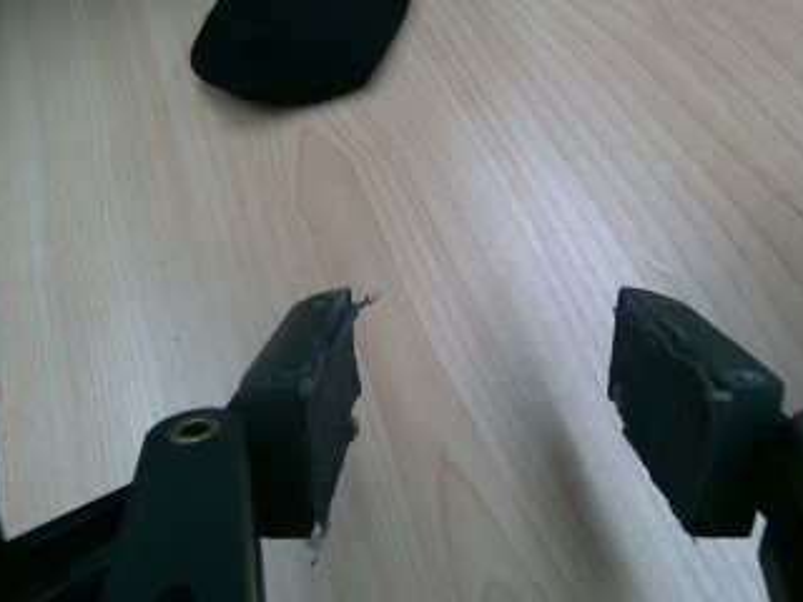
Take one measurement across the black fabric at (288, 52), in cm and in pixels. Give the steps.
Actual span ≈ 7.3 cm
Edge pixels: (191, 52), (385, 52)
Apparent span = 385 − 191 = 194 px
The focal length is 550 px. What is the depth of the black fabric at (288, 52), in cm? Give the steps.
Distance from the camera = focal length × actual span ÷ apparent span = 550 × 7.3 ÷ 194 = 20.7 cm
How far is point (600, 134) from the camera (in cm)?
18.2
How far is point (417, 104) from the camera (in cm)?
19.7
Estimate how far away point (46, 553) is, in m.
0.062
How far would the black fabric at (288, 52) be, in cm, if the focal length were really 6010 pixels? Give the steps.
Distance from the camera = focal length × actual span ÷ apparent span = 6010 × 7.3 ÷ 194 = 226.1 cm
